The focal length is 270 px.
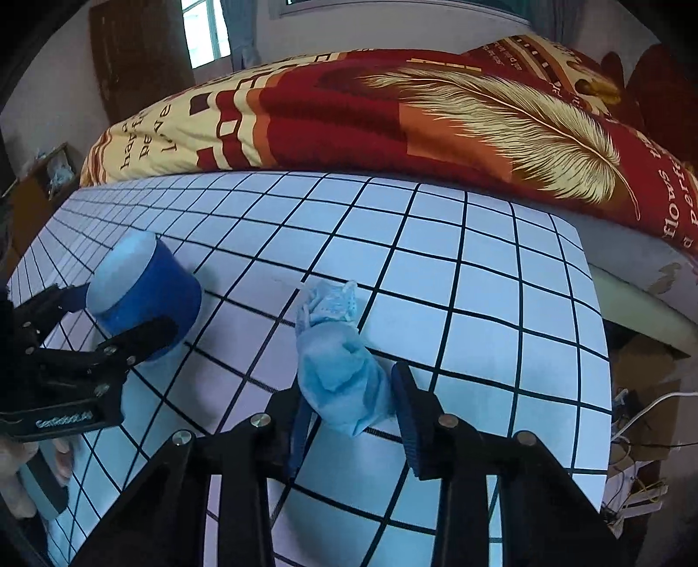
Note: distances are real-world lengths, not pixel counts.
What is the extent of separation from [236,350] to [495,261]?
0.581 feet

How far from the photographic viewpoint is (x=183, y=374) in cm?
13.3

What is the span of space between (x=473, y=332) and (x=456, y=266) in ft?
0.160

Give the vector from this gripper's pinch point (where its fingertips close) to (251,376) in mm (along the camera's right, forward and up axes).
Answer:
(-55, 3, -4)

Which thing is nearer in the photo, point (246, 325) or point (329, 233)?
point (246, 325)

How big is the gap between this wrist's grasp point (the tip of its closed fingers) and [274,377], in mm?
41

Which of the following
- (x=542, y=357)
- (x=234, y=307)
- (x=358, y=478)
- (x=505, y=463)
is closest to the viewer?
(x=505, y=463)

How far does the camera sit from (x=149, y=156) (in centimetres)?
32.9

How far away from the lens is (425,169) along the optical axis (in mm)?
226

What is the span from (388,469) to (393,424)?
0.022 meters

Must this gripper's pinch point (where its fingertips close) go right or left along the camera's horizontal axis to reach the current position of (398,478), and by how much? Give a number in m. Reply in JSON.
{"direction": "right", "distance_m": 0.019}

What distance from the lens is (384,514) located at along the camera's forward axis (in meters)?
0.088

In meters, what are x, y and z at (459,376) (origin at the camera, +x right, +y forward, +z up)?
(0.054, 0.123, -0.038)

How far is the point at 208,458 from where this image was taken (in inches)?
2.42

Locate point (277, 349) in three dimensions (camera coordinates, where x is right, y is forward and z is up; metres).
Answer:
(-0.041, 0.140, -0.026)

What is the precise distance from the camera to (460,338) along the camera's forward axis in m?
0.136

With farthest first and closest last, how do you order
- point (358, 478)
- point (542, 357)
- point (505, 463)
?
point (542, 357)
point (358, 478)
point (505, 463)

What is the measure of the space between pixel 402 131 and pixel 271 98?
0.544ft

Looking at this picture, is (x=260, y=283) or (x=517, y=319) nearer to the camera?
(x=517, y=319)

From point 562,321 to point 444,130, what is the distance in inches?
7.48

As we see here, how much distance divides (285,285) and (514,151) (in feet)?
0.769

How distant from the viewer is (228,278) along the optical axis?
0.573ft

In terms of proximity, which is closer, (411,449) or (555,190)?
(411,449)

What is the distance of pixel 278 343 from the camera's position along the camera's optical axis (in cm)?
14.3

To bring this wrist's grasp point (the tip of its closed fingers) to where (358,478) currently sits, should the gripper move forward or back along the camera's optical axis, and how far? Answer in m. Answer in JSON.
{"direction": "back", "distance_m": 0.030}

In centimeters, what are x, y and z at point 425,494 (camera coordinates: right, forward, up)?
(3.2, 9.2, -8.5)

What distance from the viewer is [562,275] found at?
0.156 metres
